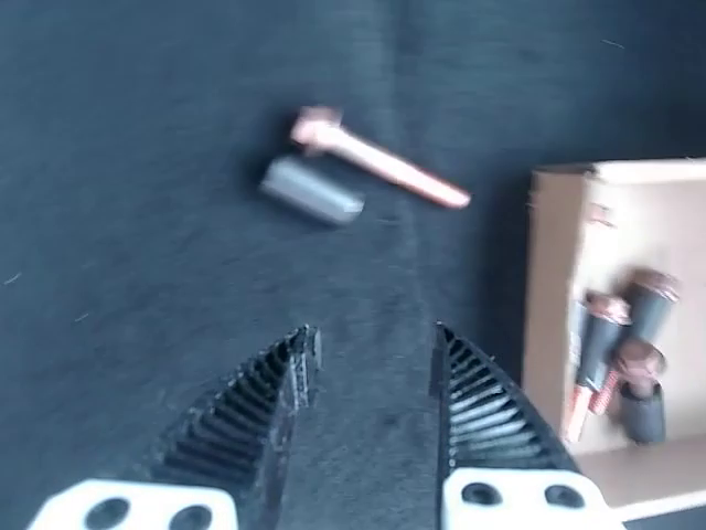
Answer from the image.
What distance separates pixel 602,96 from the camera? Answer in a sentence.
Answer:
From where the picture was taken, pixel 602,96 is about 23.6 cm away.
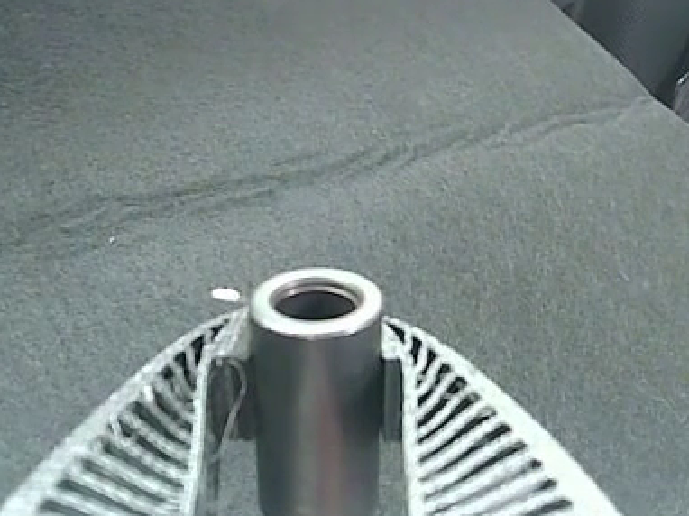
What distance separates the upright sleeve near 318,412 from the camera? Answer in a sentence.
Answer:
From where the picture was taken, the upright sleeve near 318,412 is about 12.1 cm away.
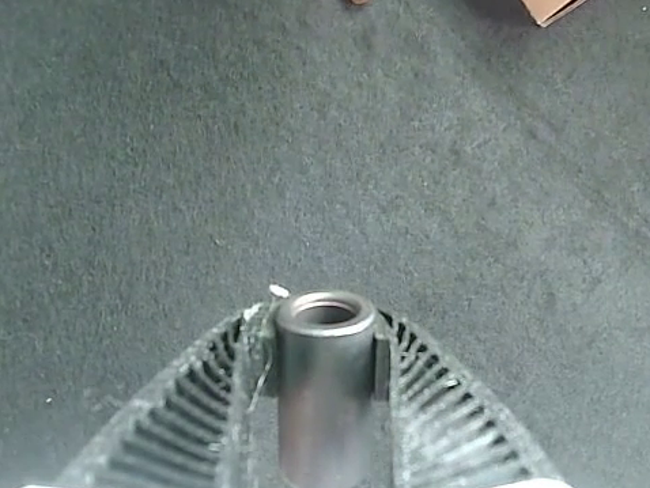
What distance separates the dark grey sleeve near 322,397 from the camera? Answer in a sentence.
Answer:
From where the picture was taken, the dark grey sleeve near 322,397 is about 12.1 cm away.
